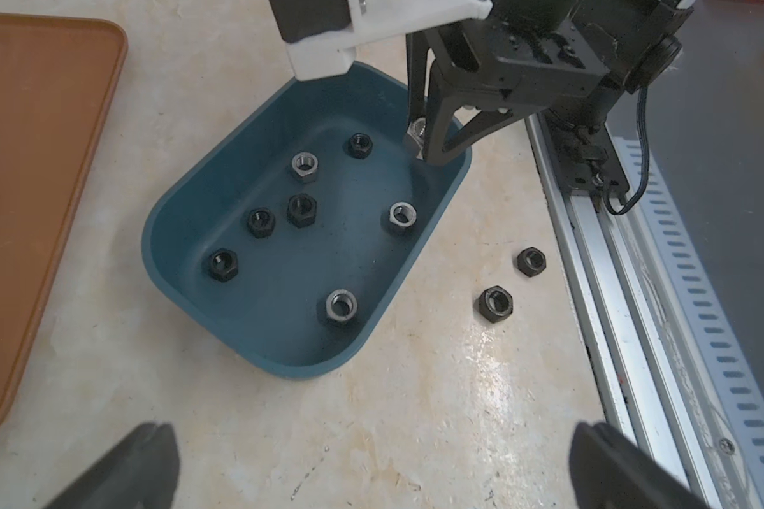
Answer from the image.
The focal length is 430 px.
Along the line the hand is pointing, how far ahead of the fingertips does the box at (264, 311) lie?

Around 18.4 centimetres to go.

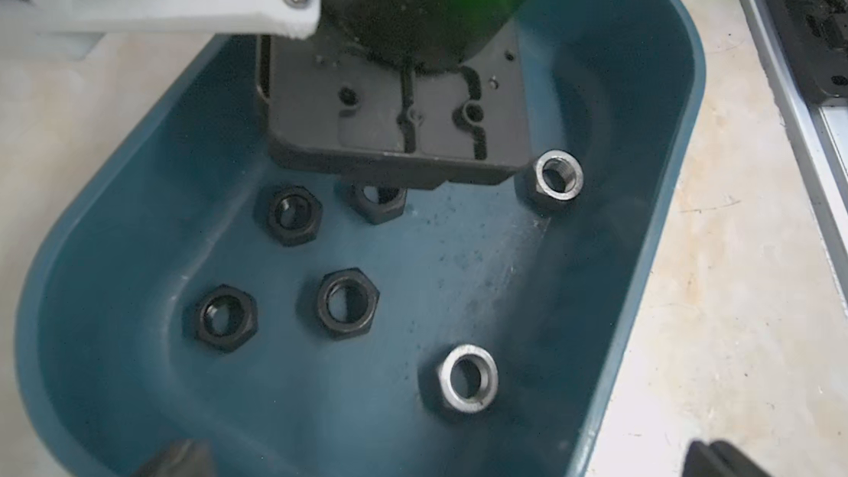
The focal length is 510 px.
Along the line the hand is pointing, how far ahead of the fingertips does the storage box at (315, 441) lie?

Around 6.5 centimetres to go.

